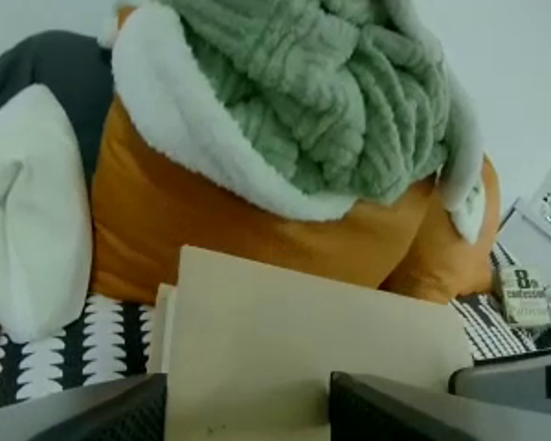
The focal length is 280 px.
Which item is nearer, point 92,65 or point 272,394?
point 272,394

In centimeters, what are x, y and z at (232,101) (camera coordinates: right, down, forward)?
(-3.7, -10.5, 23.4)

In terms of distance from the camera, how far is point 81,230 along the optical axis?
0.799ft

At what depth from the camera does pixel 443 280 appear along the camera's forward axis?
0.563m

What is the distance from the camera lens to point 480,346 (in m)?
0.617

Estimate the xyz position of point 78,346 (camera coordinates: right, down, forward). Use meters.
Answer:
(-0.214, 0.135, 0.241)

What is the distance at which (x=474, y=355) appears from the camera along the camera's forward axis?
0.570 metres

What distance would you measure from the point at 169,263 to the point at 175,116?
0.165m

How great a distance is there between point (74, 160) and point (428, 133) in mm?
373

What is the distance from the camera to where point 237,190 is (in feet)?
0.766

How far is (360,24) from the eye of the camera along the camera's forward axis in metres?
0.237

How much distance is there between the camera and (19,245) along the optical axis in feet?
0.576

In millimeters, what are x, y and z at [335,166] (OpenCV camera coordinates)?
(55, -51, 255)

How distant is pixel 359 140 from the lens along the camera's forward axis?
0.812 feet

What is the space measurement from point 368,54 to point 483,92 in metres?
0.723

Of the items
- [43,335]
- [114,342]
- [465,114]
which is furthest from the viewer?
[465,114]

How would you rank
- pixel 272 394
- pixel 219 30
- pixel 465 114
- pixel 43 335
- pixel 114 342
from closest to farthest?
1. pixel 272 394
2. pixel 219 30
3. pixel 43 335
4. pixel 114 342
5. pixel 465 114

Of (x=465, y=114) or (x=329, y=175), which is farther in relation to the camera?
(x=465, y=114)

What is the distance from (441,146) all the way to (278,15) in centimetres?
30.3

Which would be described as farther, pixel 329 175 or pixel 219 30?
pixel 329 175

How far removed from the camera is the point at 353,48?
23.8 cm

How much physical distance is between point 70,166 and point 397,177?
32.4cm
